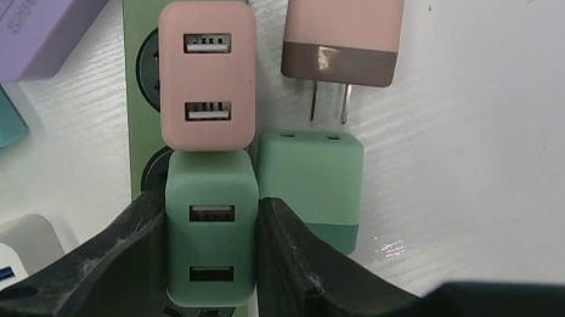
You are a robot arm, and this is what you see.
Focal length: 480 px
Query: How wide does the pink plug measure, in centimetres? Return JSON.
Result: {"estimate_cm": 2.5}
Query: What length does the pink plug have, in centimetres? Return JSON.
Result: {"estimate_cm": 3.9}
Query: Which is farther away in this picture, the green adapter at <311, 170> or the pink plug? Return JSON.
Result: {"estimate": "green adapter"}
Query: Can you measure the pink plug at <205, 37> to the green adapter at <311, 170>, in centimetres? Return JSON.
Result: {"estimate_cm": 7.8}
